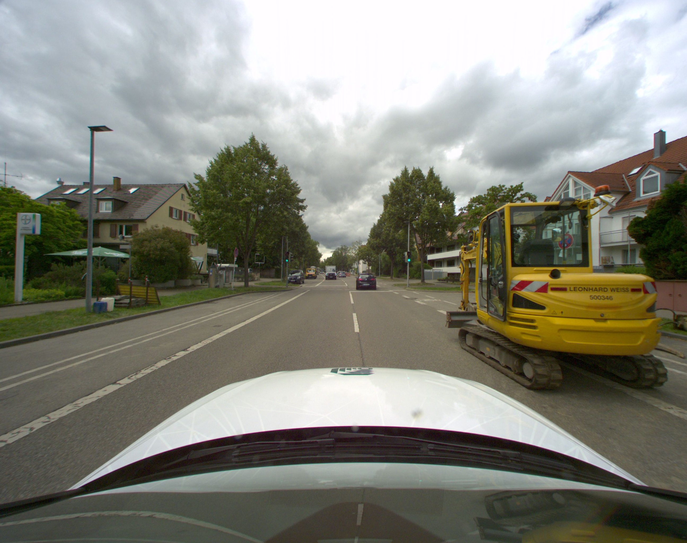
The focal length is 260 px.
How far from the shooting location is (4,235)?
60.8ft

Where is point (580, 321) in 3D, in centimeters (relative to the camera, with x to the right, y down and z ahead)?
(276, 61, 305)

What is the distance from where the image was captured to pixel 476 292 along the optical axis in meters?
4.77

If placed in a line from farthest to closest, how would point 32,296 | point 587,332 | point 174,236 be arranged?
point 174,236 → point 32,296 → point 587,332

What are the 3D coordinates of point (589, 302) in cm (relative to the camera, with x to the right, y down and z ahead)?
(287, 38, 306)

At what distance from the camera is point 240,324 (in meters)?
7.71

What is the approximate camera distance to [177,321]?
8140mm

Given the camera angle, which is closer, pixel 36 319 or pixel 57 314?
pixel 36 319

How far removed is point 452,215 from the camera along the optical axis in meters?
25.4

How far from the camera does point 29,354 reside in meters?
4.85

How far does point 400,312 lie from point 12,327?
426 inches

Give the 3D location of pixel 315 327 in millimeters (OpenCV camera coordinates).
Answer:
(-926, 1566, 7137)

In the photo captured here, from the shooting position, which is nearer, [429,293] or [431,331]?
[431,331]

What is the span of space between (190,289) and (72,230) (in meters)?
17.1

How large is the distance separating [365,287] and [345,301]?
25.1ft

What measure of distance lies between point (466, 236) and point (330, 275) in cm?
4389

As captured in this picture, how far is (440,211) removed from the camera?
81.1ft

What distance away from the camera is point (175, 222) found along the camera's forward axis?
3036 centimetres

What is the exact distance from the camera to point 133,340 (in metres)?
5.86

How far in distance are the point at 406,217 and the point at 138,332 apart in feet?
81.3

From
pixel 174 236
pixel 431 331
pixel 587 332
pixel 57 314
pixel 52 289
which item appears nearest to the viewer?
pixel 587 332

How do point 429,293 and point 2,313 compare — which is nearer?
point 2,313

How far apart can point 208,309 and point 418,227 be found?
2024cm
